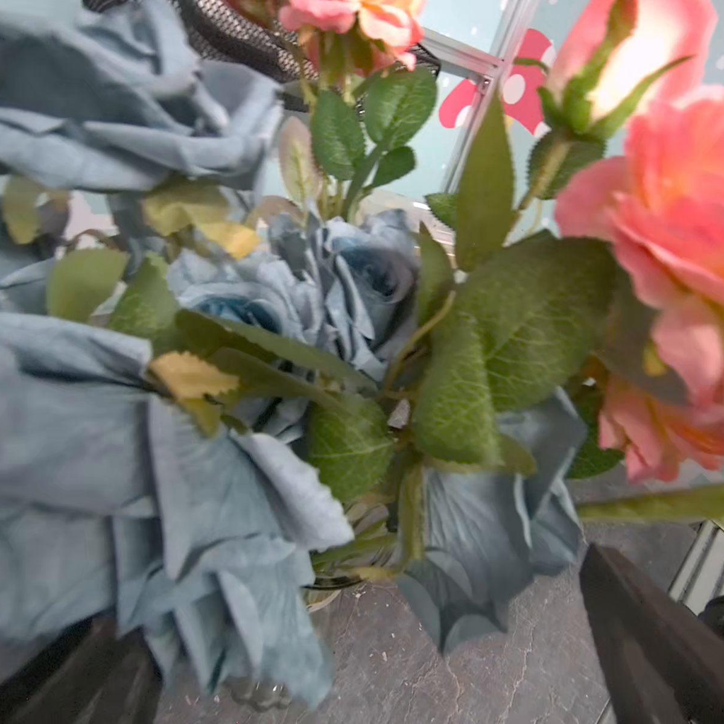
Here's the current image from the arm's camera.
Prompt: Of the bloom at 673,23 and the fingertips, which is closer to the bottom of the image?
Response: the fingertips

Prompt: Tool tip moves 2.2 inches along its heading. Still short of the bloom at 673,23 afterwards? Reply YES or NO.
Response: YES

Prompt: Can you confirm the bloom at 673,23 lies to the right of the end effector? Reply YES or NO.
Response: YES

